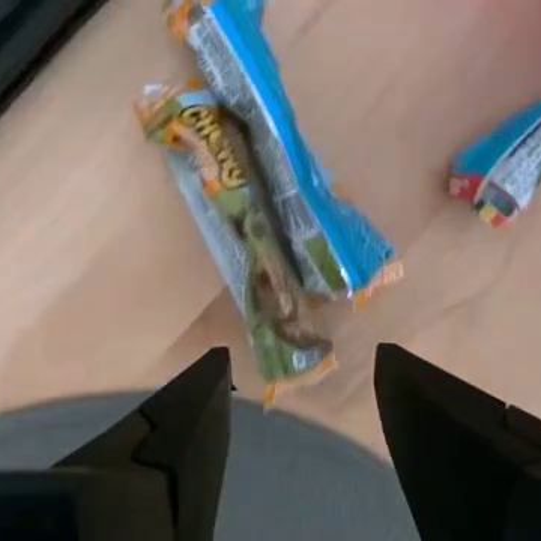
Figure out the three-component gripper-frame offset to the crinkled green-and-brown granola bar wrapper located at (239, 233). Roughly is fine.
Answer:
left by 2 centimetres / up by 0 centimetres / forward by 9 centimetres
